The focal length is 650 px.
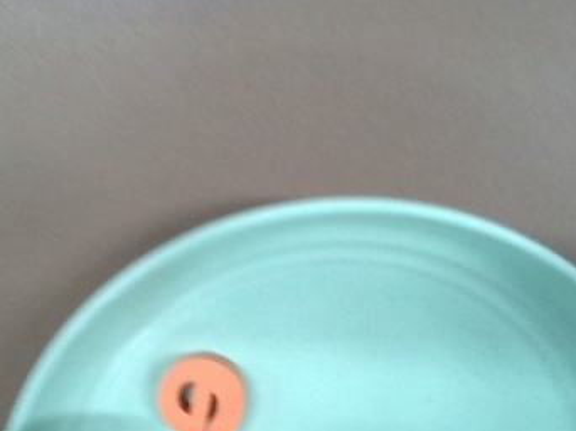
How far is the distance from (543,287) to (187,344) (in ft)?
0.324

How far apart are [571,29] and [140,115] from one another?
0.397 feet

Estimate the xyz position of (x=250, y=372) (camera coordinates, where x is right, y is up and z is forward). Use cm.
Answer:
(-1.1, -4.7, 19.0)

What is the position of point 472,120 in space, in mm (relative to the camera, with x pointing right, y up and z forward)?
(51, 26, 192)

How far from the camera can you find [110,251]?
190 millimetres

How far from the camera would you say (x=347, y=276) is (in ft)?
0.608

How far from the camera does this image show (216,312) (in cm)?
18.6

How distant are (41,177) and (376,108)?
98 mm

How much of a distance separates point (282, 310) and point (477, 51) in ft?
0.295

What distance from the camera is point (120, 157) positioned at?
187 millimetres

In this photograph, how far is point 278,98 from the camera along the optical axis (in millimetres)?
188

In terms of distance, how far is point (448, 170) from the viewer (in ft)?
0.633

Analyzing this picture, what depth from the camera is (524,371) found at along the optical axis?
7.57 inches

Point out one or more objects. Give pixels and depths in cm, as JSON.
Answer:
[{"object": "green plate", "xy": [448, 366], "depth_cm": 19.3}]

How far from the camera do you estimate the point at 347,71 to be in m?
0.188
